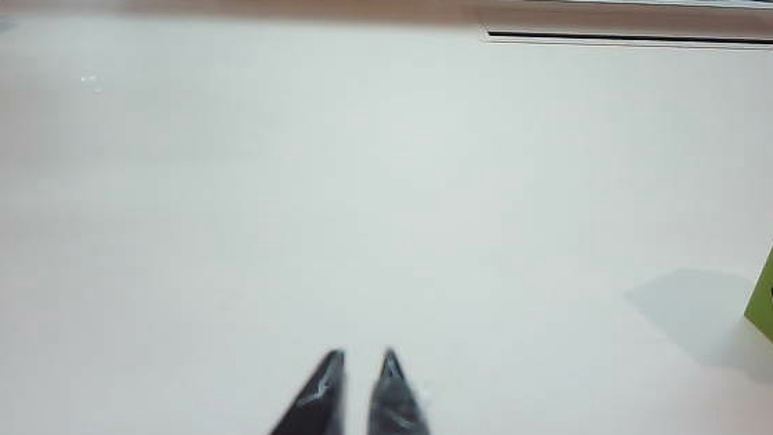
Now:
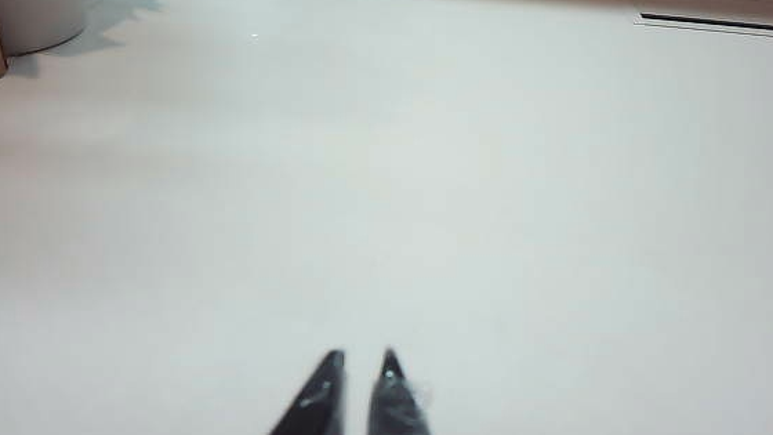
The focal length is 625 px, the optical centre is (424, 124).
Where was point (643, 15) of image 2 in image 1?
[491, 33]
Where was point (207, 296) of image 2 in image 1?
[46, 370]
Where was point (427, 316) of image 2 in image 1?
[289, 356]
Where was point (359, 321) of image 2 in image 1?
[218, 371]
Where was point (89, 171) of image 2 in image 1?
out of view
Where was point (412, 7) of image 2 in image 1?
[267, 38]
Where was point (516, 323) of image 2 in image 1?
[380, 348]
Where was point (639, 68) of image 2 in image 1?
[490, 83]
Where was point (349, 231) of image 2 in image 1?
[205, 278]
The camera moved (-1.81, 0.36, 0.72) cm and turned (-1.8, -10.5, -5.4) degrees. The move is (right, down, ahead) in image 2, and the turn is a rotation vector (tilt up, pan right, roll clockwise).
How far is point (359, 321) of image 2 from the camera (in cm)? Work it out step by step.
Same point in image 1: (218, 371)
Lens distortion: small
Without the rotation = (218, 371) rotated by (1.8, 10.5, 5.4) degrees = (321, 324)
Shift in x = 321 - 359 = -38 px
Pixels from centre = 321 - 424 = -103 px
Depth = (focal length × move right - pixels from centre × move ahead) / shift = (625 × (-1.81) - (-103) × 0.72) / (-38) = (-1131.25 - (-74.16)) / (-38) = -1057.09 / (-38) = 27.8 cm
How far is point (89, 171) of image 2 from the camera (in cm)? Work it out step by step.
Same point in image 1: out of view, so can't triangulate
Estimated depth ≈ 36.4 cm
